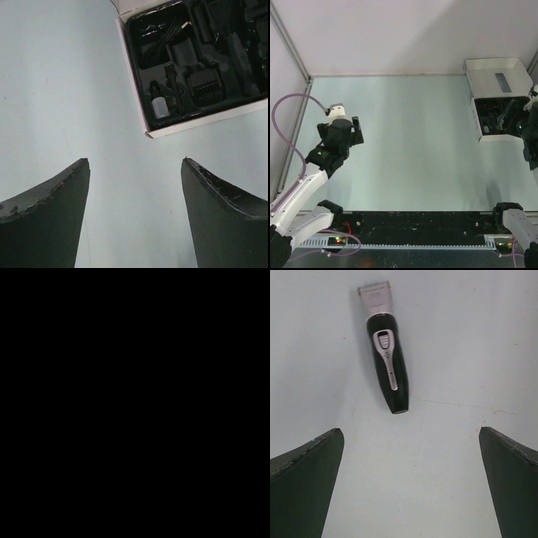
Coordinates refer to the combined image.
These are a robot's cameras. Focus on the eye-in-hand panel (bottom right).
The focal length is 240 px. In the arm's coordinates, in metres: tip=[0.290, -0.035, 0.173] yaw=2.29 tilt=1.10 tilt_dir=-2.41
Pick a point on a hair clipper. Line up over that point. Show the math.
Hair clipper: at (388, 362)
Spot straight below the gripper: (414, 447)
Error right in the image ~ -0.031 m
Error up in the image ~ 0.099 m
Image right, in the arm's axes = (cos(yaw), sin(yaw)) = (cos(2.29), sin(2.29)) = (-0.659, 0.752)
Image up, in the arm's axes = (-sin(yaw), cos(yaw)) = (-0.752, -0.659)
Move = error right * image right + error up * image up = -0.031 * (-0.659, 0.752) + 0.099 * (-0.752, -0.659) = (-0.054, -0.089) m
Goal = tip + move = (0.290, -0.035) + (-0.054, -0.089) = (0.236, -0.124) m
Distance to move = sqrt((-0.054)**2 + (-0.089)**2) = 0.104 m
Already lined up (within 0.02 m)? 0.104 >= 0.02, so no
